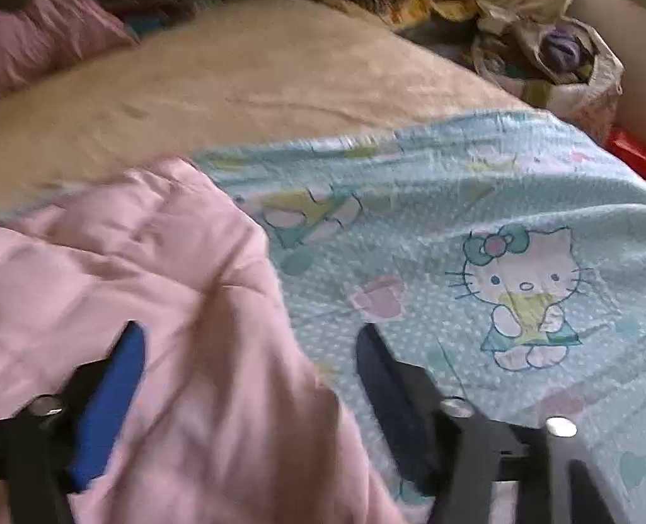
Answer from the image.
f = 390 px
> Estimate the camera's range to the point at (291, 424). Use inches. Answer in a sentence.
The depth of the point at (291, 424) is 4.0 inches.
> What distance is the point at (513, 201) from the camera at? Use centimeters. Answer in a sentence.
The point at (513, 201) lies at roughly 23.8 centimeters from the camera.
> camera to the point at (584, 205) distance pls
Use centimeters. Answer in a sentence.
Seen from the camera, the point at (584, 205) lies at a depth of 22.9 centimeters.
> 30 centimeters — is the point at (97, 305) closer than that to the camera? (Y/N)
Y
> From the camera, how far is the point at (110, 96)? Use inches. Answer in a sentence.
The distance between the lens and the point at (110, 96) is 20.4 inches.
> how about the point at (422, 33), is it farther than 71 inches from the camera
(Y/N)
N
